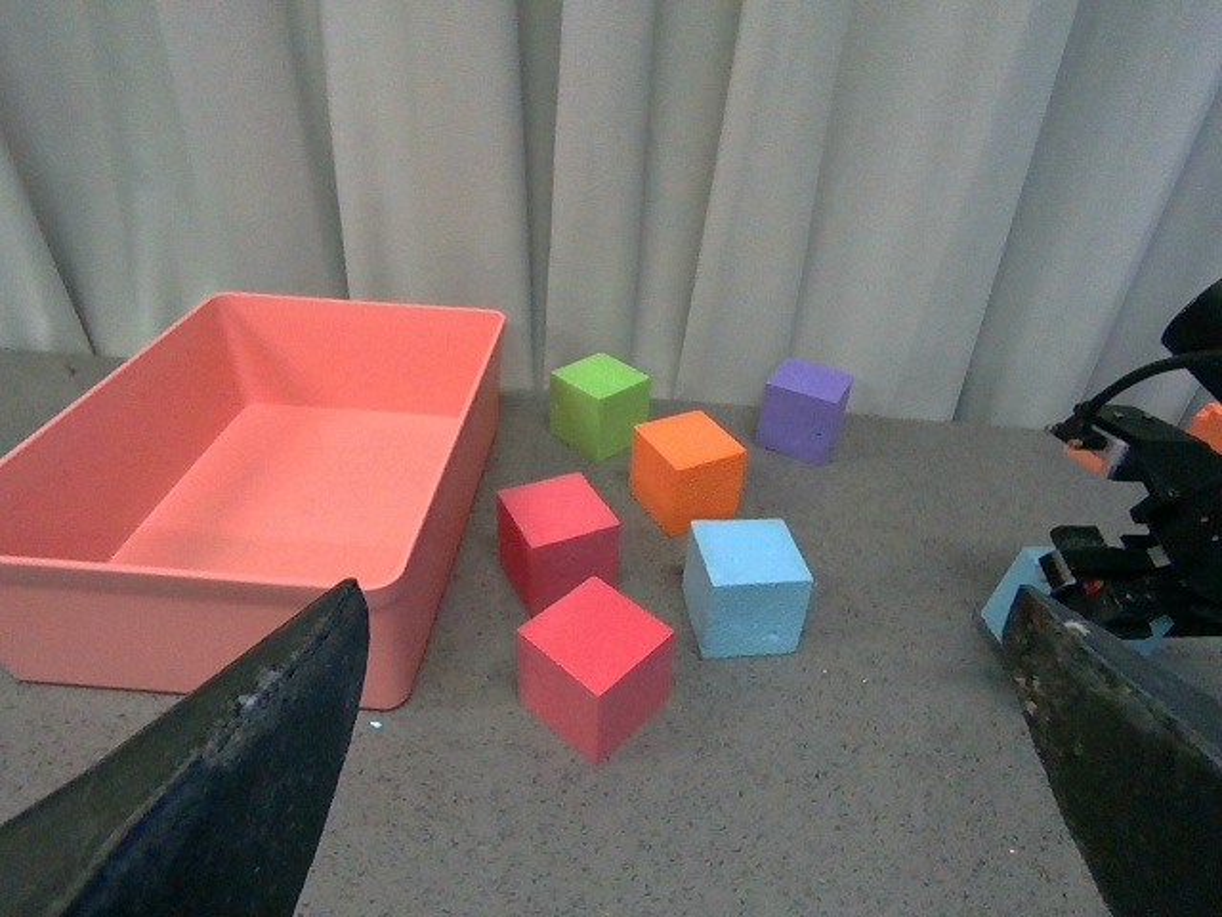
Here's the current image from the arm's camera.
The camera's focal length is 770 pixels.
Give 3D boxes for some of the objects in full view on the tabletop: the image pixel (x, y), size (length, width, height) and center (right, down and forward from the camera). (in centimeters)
1. red cube: [594, 665]; [6.0, 5.9, 5.9]; [-0.8, 11.6, 40.1] cm

